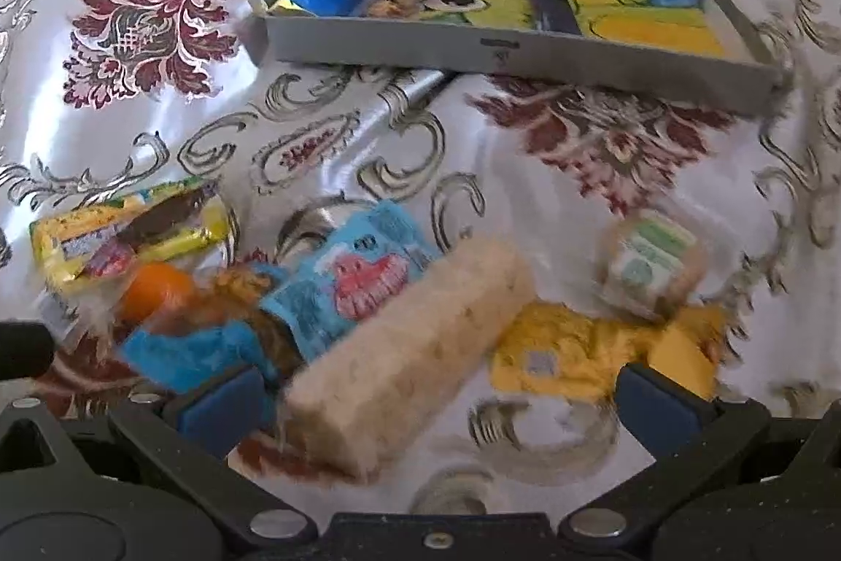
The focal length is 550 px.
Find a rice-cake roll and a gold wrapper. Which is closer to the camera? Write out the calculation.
Rice-cake roll: at (418, 353), depth ≈ 18.8 cm
Gold wrapper: at (586, 349), depth ≈ 22.3 cm
Depths: 18.8 < 22.3
Closer: rice-cake roll
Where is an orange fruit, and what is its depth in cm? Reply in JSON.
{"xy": [160, 295], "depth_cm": 22.2}
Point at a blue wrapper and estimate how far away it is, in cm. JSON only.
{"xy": [361, 276], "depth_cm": 24.4}
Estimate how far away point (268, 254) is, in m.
0.270
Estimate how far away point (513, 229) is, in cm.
27.7
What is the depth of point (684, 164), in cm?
27.9
